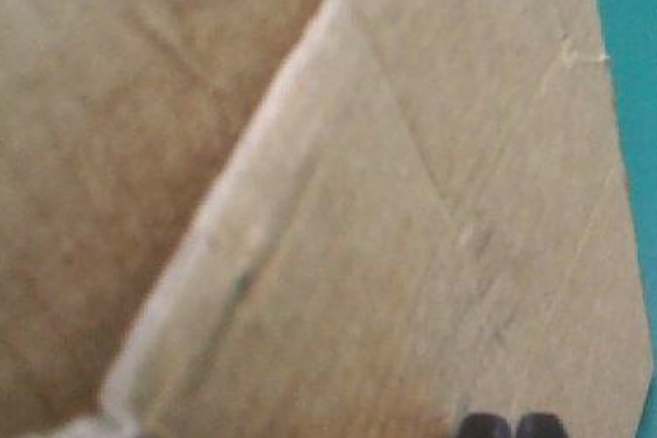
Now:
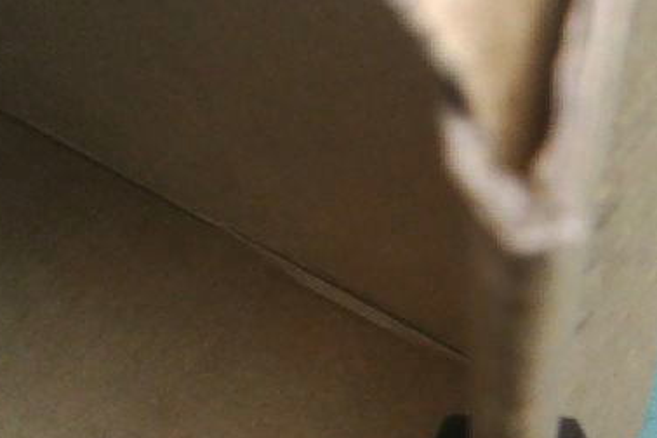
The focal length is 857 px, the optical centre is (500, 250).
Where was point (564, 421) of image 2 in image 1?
on the gripper
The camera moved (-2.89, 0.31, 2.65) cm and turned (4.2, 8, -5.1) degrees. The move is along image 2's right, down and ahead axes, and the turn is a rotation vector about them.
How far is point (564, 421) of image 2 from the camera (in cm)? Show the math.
Match in image 1: it moves with the camera, so can't triangulate
Depth ≈ 11.5 cm
